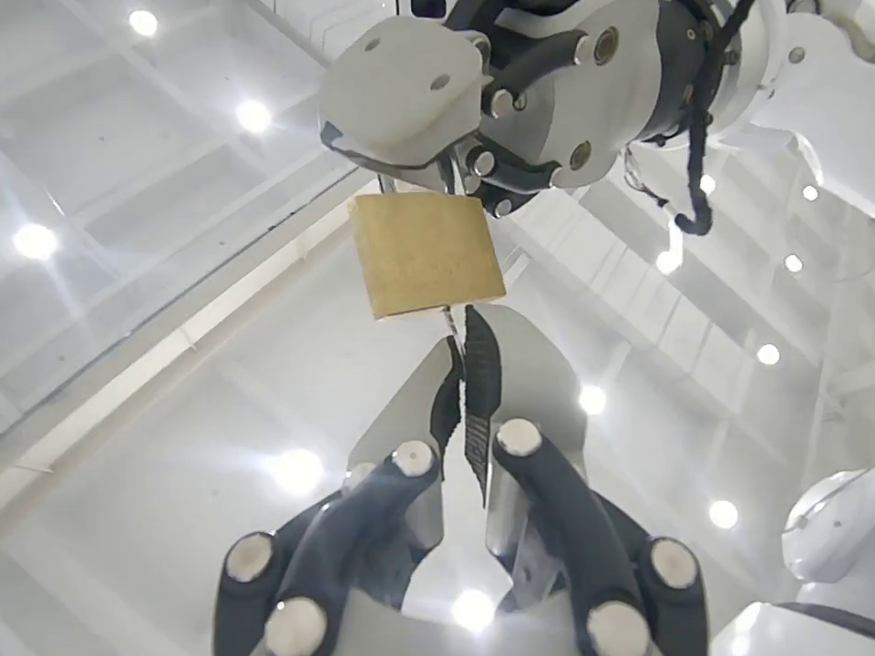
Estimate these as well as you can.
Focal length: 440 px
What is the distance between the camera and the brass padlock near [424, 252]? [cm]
13.8

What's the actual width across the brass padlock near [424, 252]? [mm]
45

